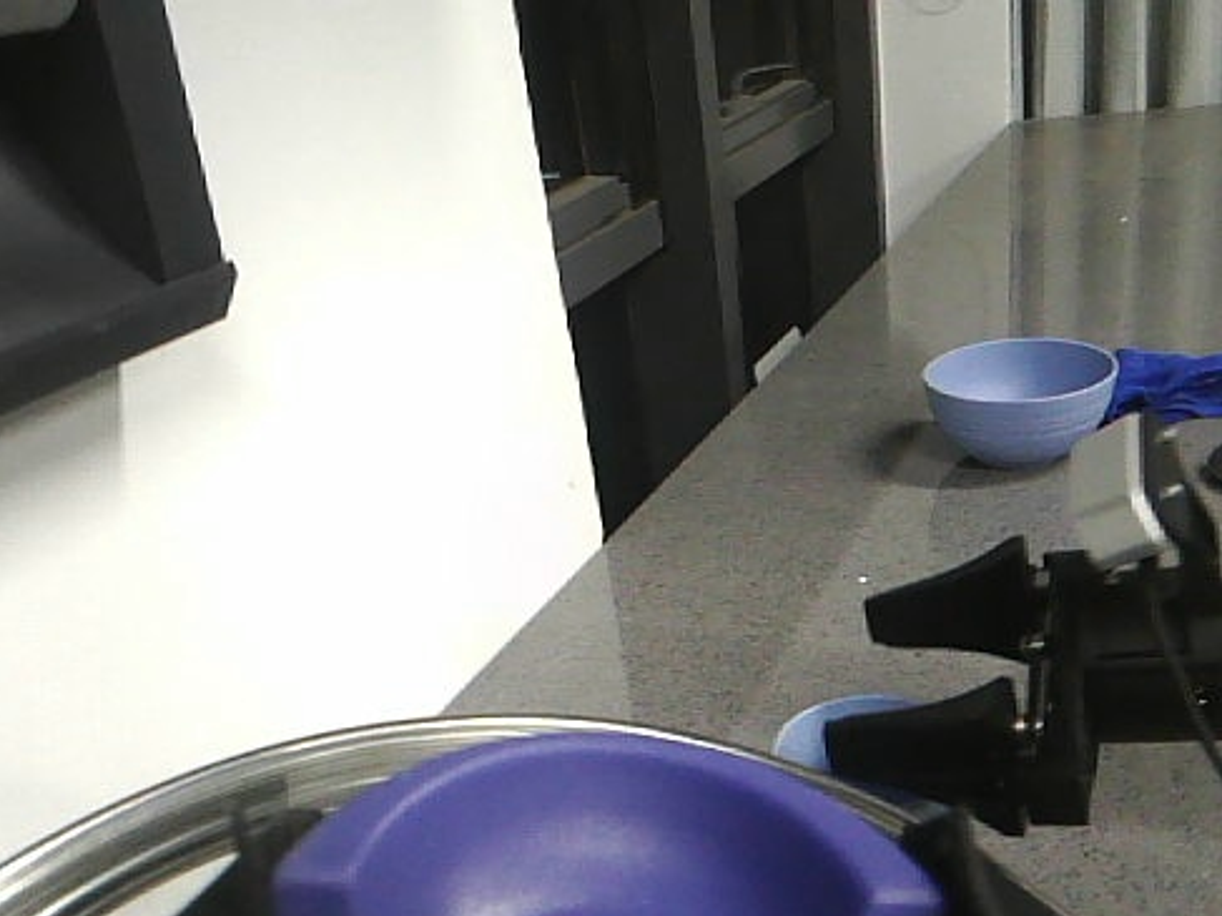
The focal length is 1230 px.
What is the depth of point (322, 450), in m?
0.660
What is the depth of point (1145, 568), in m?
0.393
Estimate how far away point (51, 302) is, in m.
0.439
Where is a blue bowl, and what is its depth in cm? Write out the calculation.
Location: (1042, 407)
Edge pixels: (929, 401), (1107, 401)
Size in the image = 1107 - 929 = 178 px
Physical size ≈ 12.6 cm
Distance = focal length × physical size / size in the image = 1230 × 12.6 / 178 = 87.1 cm
